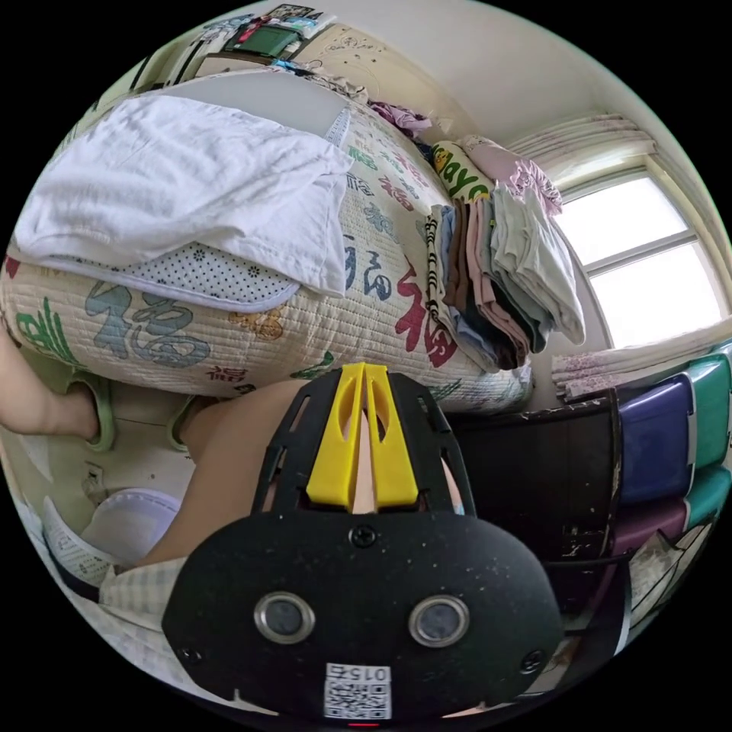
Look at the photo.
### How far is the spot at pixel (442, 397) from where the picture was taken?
around 25.8 in

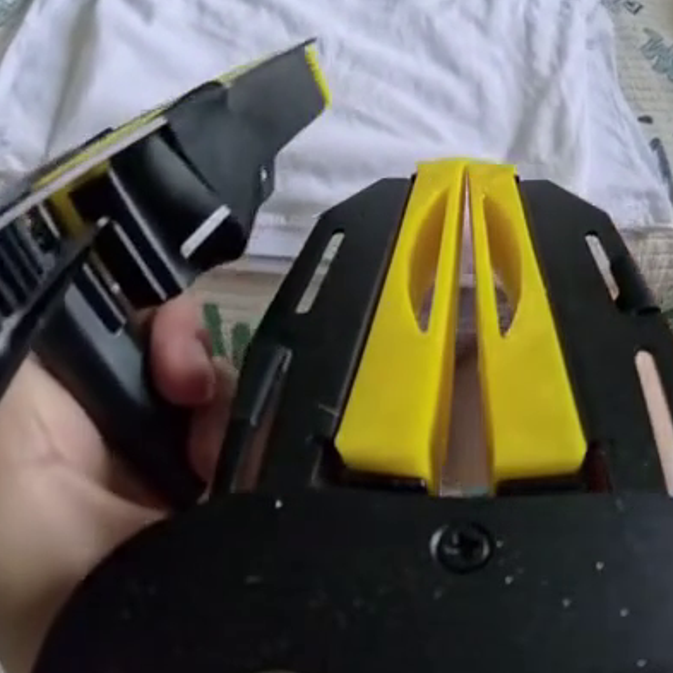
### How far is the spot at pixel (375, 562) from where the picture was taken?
around 2.2 in

